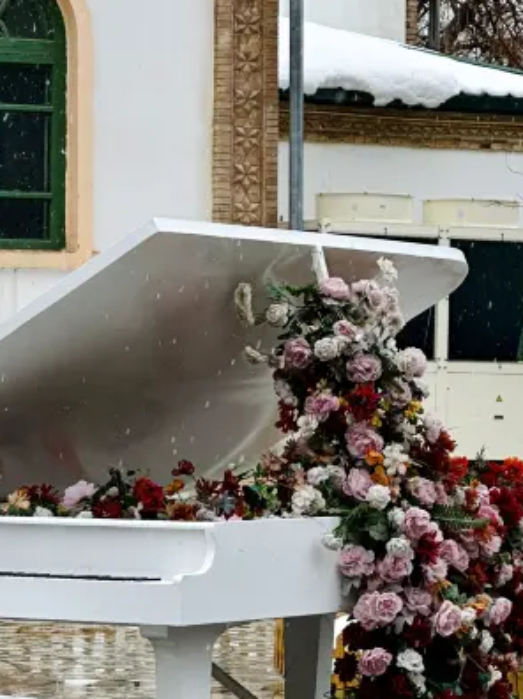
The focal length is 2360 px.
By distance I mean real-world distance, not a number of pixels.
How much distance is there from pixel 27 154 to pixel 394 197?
494 cm

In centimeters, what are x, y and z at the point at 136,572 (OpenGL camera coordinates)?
(-41, -74, -778)

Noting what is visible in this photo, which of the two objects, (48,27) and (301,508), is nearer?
(301,508)

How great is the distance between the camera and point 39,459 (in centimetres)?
923

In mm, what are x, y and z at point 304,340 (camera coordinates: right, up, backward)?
(161, 33, -8798)

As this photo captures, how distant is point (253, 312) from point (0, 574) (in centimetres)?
154

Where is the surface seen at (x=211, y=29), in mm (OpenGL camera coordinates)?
(-497, 3146, -23317)

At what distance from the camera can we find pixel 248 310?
345 inches

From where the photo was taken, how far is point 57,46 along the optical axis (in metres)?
23.0

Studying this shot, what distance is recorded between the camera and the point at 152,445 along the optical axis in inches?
375

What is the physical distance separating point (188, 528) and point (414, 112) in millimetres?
19346

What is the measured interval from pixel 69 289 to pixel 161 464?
178cm

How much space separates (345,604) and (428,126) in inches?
731

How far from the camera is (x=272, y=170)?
2329cm

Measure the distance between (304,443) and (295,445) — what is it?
4cm

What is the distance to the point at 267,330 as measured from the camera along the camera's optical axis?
9.13 m

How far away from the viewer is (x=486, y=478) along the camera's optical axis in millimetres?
9518

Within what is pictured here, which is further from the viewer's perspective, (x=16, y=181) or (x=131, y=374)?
(x=16, y=181)

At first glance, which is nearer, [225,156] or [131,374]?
[131,374]

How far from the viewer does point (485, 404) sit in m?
25.5

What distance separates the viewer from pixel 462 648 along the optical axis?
873 centimetres
